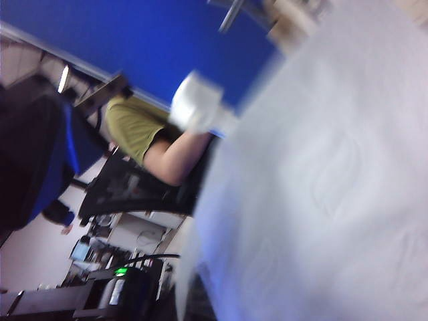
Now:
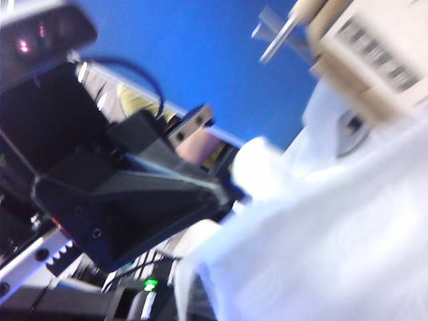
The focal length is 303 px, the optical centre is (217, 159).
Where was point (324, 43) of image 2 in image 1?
[279, 6]
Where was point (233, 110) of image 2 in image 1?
hidden
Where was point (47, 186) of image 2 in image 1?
out of view
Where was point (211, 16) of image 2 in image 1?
out of view
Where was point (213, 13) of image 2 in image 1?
out of view
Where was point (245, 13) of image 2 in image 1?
out of view
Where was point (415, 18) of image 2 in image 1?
out of view
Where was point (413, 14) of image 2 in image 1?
out of view
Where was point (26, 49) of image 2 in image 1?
out of view
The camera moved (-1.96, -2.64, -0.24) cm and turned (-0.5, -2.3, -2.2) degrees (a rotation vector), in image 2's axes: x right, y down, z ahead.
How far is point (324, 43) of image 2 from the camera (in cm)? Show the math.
Same point in image 1: (279, 6)
Lens distortion: small
Corrected for the turn = (279, 6) rotated by (0.5, 2.3, 2.2) degrees = (298, 4)
Parallax in y = 4 - 43 = -39 px
Pixels from centre = 4 - 159 = -155 px
Depth = (focal length * move down - pixels from centre * move ahead) / parallax = (303 * (-2.64) - (-155) * (-0.24)) / (-39) = (-799.92 - 37.2) / (-39) = -837.12 / (-39) = 21.5 cm
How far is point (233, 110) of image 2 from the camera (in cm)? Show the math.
Same point in image 1: hidden, so can't triangulate
Estimated depth ~ 46.1 cm
